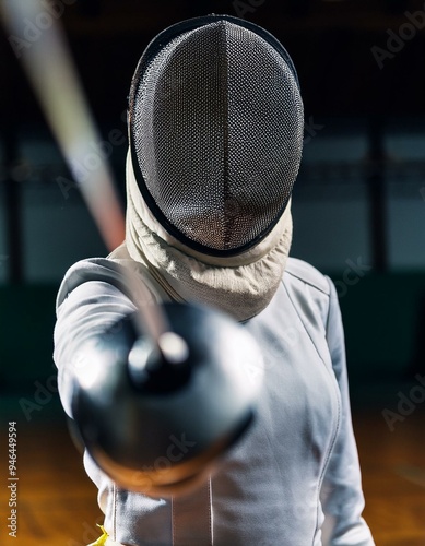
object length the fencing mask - 1.2 ft
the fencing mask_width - 0.7 ft
